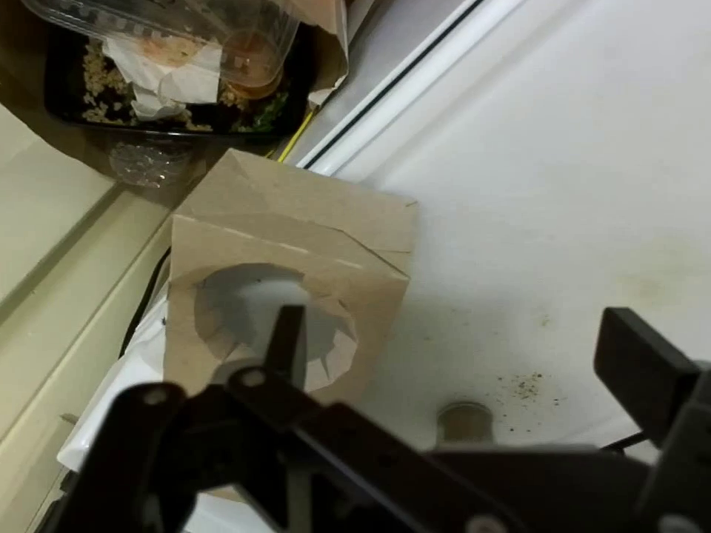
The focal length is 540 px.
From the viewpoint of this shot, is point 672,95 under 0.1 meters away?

Nope.

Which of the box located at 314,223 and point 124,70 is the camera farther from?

Point 124,70.

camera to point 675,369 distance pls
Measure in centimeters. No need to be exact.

~12 centimeters.

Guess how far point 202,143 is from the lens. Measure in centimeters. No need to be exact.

~50 centimeters.

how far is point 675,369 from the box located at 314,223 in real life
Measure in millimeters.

~173 millimeters.

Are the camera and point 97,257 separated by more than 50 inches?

Nope.

